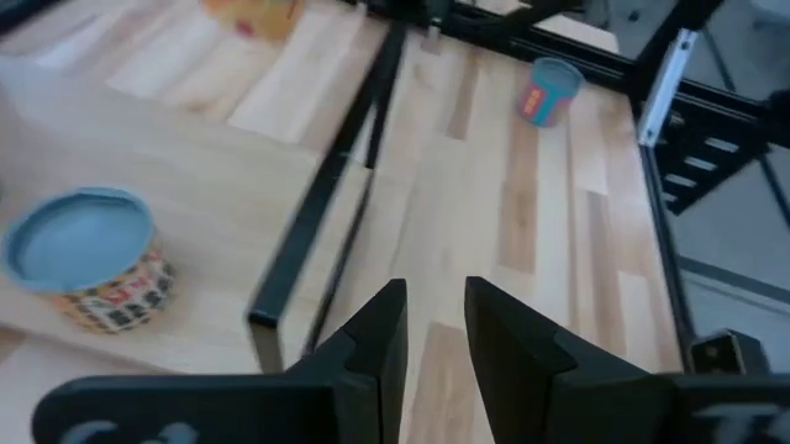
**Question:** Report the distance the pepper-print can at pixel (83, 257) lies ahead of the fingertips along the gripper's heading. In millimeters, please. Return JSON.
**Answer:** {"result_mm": 91}

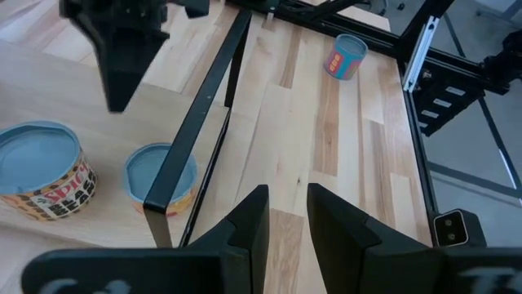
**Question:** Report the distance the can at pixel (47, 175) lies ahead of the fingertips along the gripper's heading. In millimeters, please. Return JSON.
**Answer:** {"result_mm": 82}

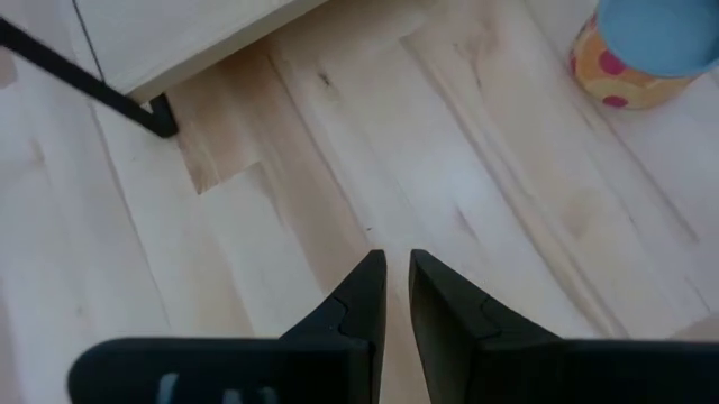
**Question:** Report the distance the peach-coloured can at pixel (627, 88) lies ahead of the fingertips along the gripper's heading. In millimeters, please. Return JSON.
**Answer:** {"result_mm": 98}

